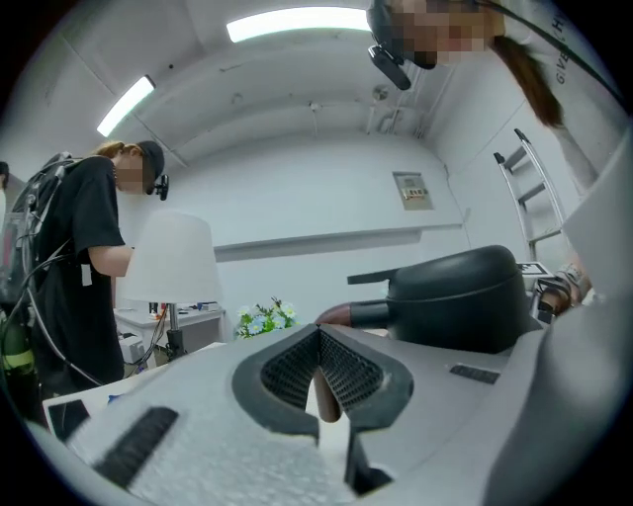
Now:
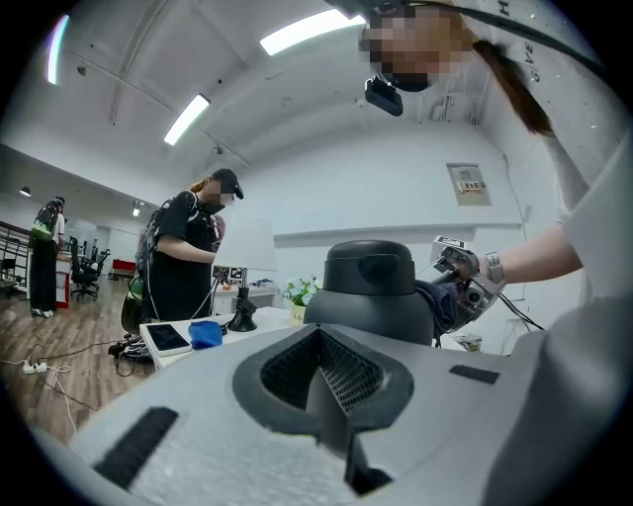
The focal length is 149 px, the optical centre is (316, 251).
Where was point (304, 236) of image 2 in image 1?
[248, 247]
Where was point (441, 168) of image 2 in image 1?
[387, 176]
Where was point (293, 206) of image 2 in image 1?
[235, 212]
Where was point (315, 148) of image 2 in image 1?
[261, 151]
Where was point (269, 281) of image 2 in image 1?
[212, 302]
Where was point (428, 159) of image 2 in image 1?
[375, 168]
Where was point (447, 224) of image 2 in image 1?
[395, 228]
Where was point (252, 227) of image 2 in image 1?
[178, 232]
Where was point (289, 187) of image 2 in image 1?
[231, 191]
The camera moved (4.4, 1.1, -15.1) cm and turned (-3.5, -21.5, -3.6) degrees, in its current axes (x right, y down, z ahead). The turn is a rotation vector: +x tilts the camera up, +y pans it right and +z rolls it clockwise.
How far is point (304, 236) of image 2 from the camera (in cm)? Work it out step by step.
Match in image 1: (248, 247)
Lens distortion: small
Corrected for the turn = (248, 247) rotated by (3.5, 21.5, 3.6) degrees = (309, 236)
Parallax in x = 309 - 304 = 5 px, too small to triangulate
Depth by eye: about 207.3 cm
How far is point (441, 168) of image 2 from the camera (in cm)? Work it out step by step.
Match in image 1: (387, 176)
Lens distortion: too large to triangulate
Depth by eye: about 132.9 cm
